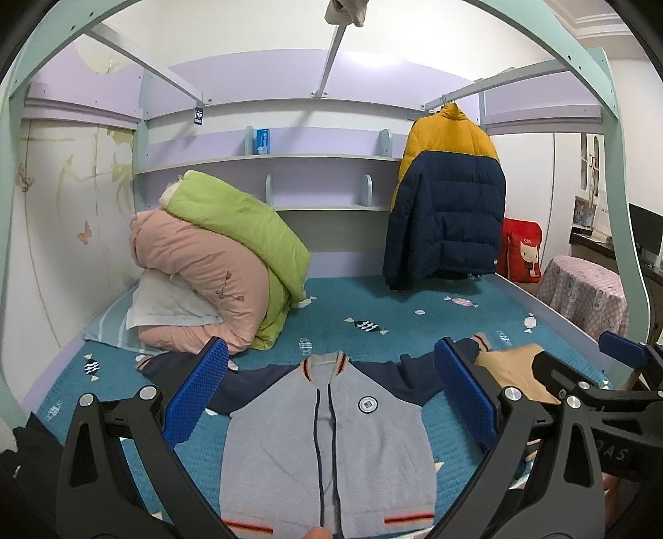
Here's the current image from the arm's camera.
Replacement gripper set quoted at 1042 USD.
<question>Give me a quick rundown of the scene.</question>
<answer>Two black grippers with blue pads reach over a bed with a teal cover, where a grey jacket with dark sleeves is spread out. Pink and green bedding is heaped on the left, and a navy and yellow puffer coat hangs on the right. Lilac shelves line the back, and a red bag with a cartoon cat face sits off to the right.</answer>
<question>am i right that the grey jacket at column 327, row 448 is further from camera than the teal bed at column 373, row 303
Return a boolean.</question>
<answer>False</answer>
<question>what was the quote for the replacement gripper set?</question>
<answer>1042 USD</answer>
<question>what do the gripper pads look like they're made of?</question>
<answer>blue ribbed rubber or plastic</answer>
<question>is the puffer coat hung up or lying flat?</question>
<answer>It's hanging up.</answer>
